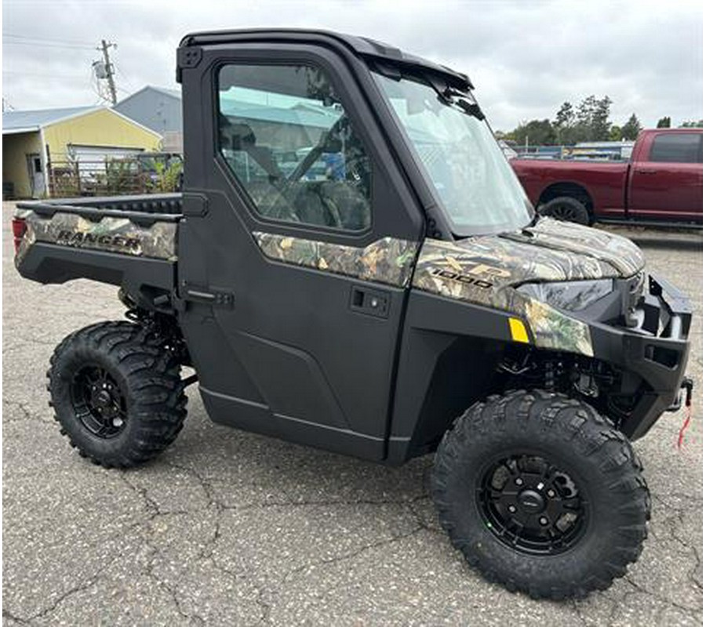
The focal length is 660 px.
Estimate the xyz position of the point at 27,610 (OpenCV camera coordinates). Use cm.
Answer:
(-126, 115, 256)

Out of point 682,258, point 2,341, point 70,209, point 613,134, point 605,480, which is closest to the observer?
point 605,480

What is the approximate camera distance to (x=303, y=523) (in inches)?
124

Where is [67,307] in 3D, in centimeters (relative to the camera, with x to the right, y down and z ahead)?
(-324, -7, 751)

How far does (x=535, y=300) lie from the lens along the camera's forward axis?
2482mm

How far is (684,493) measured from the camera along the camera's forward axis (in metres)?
3.47

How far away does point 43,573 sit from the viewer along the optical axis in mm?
2775

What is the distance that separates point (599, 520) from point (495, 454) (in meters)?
0.45

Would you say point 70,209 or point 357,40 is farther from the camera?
point 70,209

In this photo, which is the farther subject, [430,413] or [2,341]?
[2,341]

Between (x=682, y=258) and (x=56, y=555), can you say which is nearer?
(x=56, y=555)

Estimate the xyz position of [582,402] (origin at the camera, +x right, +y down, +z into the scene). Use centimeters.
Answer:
(93, 36, 268)

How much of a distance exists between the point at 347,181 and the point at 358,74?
43cm

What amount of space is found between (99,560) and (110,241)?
159cm

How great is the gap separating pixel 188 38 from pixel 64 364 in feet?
6.17

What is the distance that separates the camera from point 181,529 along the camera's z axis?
10.2ft

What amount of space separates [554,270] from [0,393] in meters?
3.29

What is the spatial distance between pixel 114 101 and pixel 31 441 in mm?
57186

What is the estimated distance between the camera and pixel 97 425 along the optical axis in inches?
148

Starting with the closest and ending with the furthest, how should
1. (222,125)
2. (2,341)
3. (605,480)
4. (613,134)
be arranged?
(605,480) < (222,125) < (2,341) < (613,134)

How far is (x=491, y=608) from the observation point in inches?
103

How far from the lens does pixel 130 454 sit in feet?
11.6

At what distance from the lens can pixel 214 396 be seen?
10.9 feet
